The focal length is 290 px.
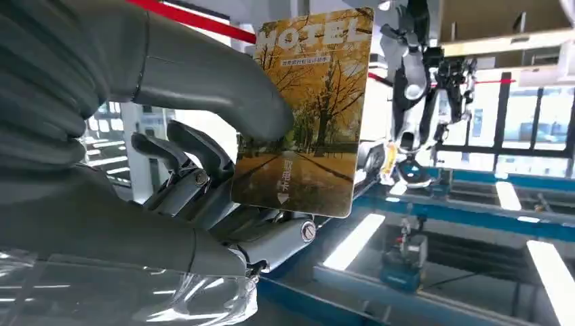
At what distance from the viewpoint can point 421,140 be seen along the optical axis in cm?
177.2

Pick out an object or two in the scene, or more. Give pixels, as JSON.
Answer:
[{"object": "hotel card", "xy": [308, 109]}]

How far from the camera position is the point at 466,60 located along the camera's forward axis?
3.654 metres
